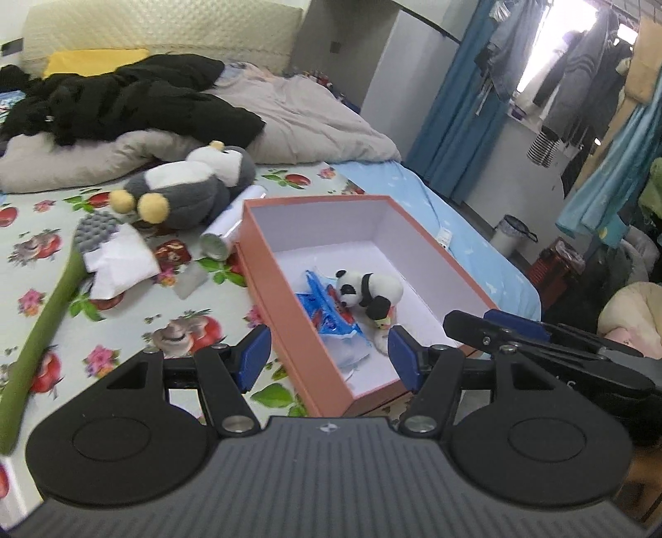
(1) Which one's nearer, the white cylinder at (227,231) or the open salmon-pink box at (265,265)?
Solution: open salmon-pink box
(2) Which one's nearer, the spot at (244,22) or the grey penguin plush at (186,186)?
Solution: grey penguin plush at (186,186)
(3) Which one's nearer, the black garment at (124,99) or the blue tissue pack at (327,314)?
Solution: blue tissue pack
(4) Which one's nearer, the small panda plush at (372,289) or the spot at (113,387)?
Solution: spot at (113,387)
(5) Which one's nearer, the spot at (222,488) or the spot at (413,190)?
Solution: spot at (222,488)
(6) Which one's nearer, the spot at (502,272) or the spot at (143,382)?
Solution: spot at (143,382)
(7) If I'm looking through this camera, how far away is the spot at (384,361)? In centimeters, please. Roughly is fine.
Solution: 45
(8) Estimate the true distance between the black garment at (124,99) and the white cylinder at (227,231). In centimeters, please. Roughly is fine.
Solution: 49
